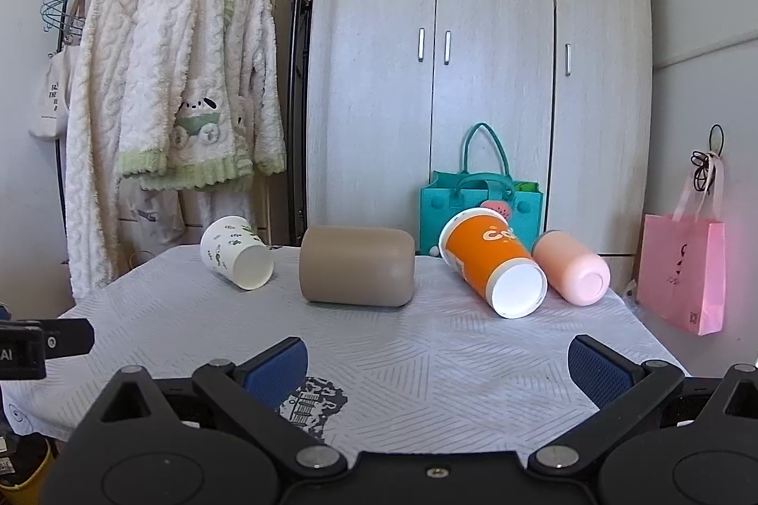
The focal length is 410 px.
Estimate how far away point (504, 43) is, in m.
1.021
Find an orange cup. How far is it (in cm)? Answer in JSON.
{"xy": [478, 243], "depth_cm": 41.4}
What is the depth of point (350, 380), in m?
0.268
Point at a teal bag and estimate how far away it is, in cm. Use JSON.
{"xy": [451, 194], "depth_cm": 93.2}
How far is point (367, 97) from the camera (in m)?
1.041
